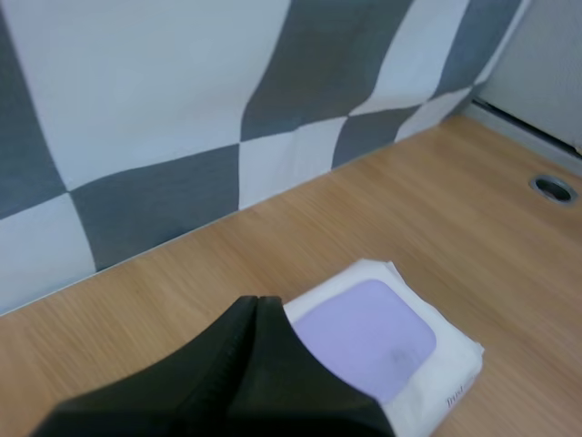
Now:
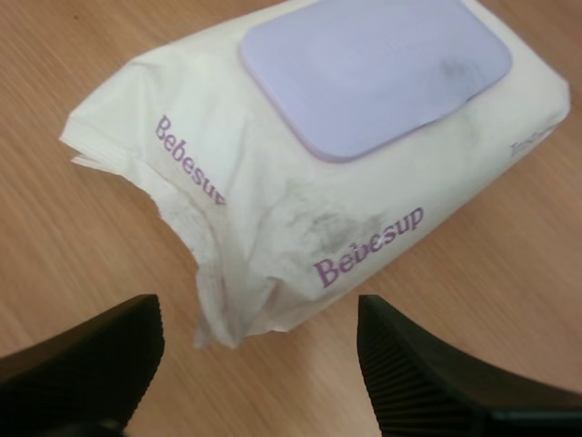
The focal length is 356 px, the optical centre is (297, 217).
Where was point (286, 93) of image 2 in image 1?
hidden
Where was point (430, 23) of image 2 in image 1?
[381, 320]
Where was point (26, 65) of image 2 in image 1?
[103, 336]
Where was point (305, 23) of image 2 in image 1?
[305, 331]
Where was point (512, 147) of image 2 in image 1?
[447, 400]
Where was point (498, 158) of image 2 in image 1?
[439, 412]
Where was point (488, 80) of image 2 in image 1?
[423, 358]
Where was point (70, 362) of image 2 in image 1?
on the gripper
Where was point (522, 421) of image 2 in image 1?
on the gripper
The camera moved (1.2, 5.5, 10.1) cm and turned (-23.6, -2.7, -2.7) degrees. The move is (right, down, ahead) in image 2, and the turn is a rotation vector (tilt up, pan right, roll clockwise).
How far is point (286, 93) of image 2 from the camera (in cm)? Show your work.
Same point in image 1: hidden, so can't triangulate
Depth by eye ≈ 12.8 cm
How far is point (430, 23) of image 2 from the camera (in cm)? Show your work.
Same point in image 1: (381, 320)
Lens distortion: small
Corrected for the turn = (381, 320) rotated by (23.6, 2.7, 2.7) degrees = (395, 175)
Shift in y = 175 - 23 = 152 px
Pixels from centre = 175 - 217 = -42 px
Depth = (focal length * move down - pixels from centre * move ahead) / shift = (356 * 5.5 - (-42) * 10.1) / 152 = (1958 - (-424.2)) / 152 = 2382.2 / 152 = 15.7 cm
